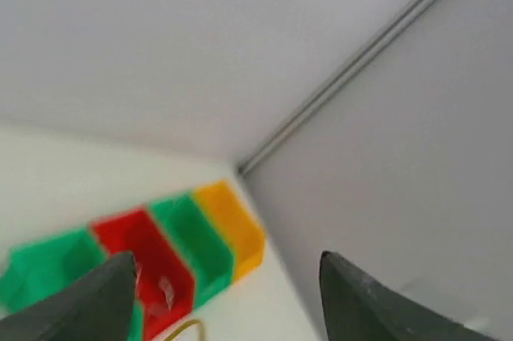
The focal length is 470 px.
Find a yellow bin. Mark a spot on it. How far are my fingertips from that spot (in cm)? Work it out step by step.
Where the fingertips would meet: pixel (226, 261), depth ~ 14.9 cm
Yellow bin: pixel (219, 202), depth ~ 93.9 cm
Forward = object depth - fingertip depth = 93.9 - 14.9 = 79.0 cm
Right of the fingertips ~ -2.3 cm
Down from the fingertips ~ -2.6 cm
Straight-line distance = sqrt(forward**2 + right**2 + down**2) = sqrt(79.0**2 + (-2.3)**2 + (-2.6)**2) = 79.1 cm
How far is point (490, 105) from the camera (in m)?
0.826
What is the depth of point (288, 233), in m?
1.095
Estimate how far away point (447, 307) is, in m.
0.860
